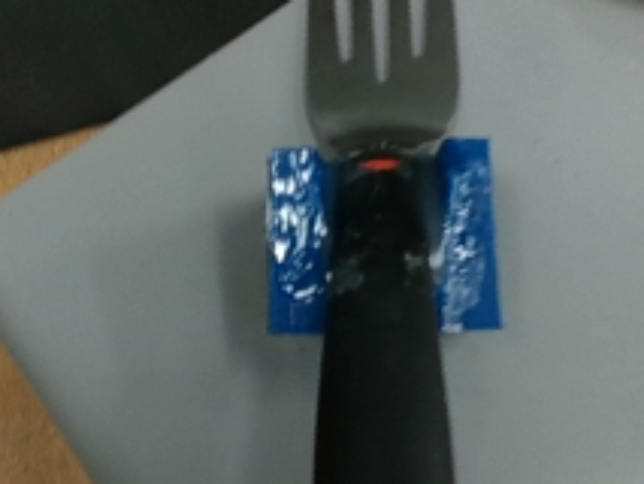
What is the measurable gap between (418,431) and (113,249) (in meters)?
0.118

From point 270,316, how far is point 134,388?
0.187ft

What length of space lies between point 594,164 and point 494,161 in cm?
2.6

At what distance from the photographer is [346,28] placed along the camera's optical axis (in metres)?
0.270

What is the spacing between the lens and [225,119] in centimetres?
26.2

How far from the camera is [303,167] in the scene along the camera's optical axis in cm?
19.9

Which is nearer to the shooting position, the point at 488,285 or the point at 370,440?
the point at 370,440

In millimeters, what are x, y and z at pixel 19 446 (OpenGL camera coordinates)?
(-156, -105, -483)

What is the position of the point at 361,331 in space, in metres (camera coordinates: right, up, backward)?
(0.007, -0.017, -0.175)

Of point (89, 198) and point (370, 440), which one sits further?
point (89, 198)

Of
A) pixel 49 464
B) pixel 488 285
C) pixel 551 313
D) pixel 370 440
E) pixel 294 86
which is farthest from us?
pixel 49 464

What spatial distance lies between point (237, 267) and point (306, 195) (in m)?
0.051

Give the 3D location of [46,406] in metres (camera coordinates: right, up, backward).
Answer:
(-0.071, -0.043, -0.241)

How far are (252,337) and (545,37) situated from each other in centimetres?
11.9

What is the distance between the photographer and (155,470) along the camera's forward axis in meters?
0.225

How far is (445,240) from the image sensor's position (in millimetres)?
194

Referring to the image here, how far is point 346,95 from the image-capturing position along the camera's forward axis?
257mm

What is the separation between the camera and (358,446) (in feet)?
0.527

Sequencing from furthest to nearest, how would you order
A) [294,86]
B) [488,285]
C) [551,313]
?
1. [294,86]
2. [551,313]
3. [488,285]

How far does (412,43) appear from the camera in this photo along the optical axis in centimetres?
26.4

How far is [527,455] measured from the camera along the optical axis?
0.217m

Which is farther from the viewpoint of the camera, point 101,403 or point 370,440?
point 101,403
